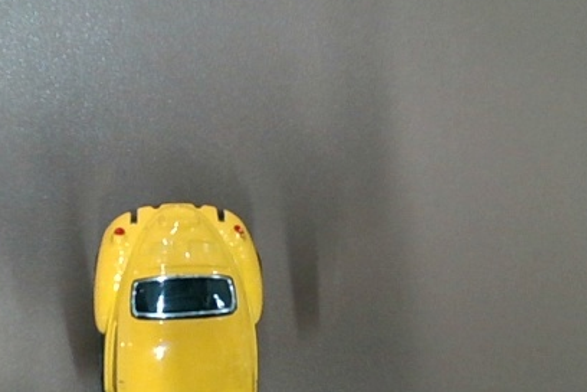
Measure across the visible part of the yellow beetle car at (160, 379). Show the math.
Actual span ≈ 4.1 cm
Opposite edges: (104, 379), (256, 379)
Apparent span = 256 - 104 = 152 px
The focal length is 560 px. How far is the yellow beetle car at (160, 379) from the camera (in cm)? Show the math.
Distance from the camera = focal length × actual span / apparent span = 560 × 4.1 / 152 = 15.1 cm
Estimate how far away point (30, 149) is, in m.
0.163
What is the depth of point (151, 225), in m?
0.152
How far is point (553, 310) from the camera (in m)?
0.201
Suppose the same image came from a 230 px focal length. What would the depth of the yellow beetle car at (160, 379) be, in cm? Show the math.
Distance from the camera = focal length × actual span / apparent span = 230 × 4.1 / 152 = 6.2 cm
